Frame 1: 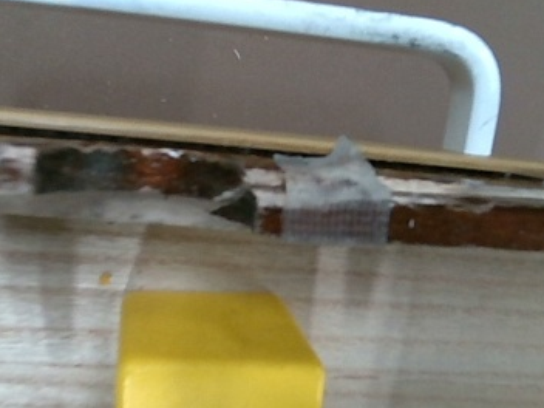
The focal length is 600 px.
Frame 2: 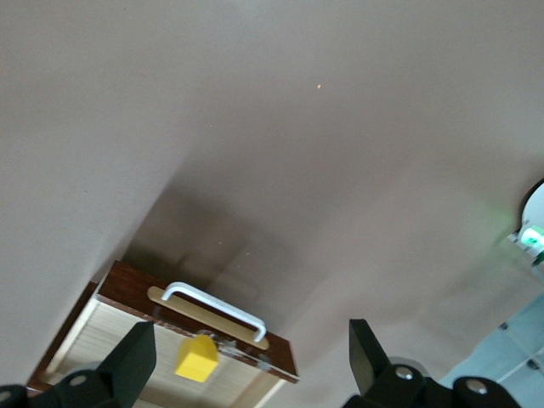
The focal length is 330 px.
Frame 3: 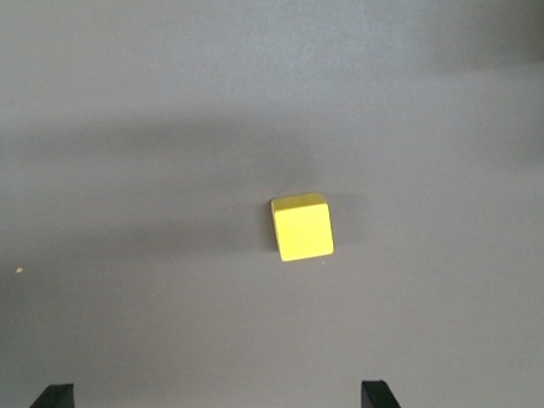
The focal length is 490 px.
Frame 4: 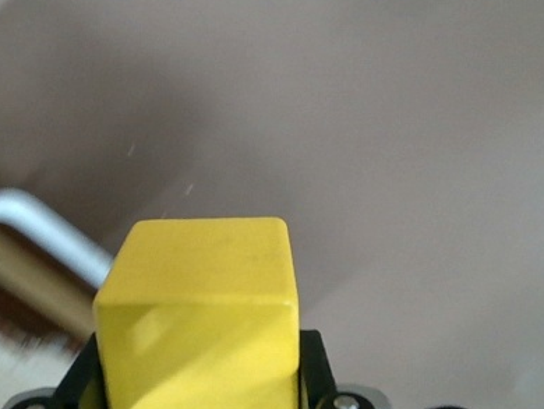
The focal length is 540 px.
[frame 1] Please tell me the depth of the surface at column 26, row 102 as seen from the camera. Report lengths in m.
0.267 meters

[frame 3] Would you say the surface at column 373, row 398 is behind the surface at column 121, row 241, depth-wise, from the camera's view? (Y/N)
N

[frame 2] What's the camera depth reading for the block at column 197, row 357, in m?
0.479 meters

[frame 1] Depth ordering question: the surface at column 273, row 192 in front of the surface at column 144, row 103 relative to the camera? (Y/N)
Y

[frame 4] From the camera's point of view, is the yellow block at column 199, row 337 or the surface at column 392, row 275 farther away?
The surface at column 392, row 275

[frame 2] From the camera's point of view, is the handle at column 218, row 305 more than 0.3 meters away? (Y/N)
Y

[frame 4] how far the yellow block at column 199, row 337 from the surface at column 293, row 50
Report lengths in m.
0.298 meters

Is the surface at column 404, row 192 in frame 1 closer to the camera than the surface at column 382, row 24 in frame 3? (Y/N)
Y

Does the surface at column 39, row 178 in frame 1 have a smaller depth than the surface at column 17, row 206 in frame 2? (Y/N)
Y

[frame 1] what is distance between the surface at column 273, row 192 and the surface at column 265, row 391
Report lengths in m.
0.047 meters

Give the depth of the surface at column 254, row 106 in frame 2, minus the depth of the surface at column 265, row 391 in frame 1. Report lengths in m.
0.371 meters

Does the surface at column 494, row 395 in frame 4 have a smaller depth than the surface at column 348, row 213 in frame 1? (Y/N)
N

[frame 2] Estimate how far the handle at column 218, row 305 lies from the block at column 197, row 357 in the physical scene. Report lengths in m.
0.084 meters

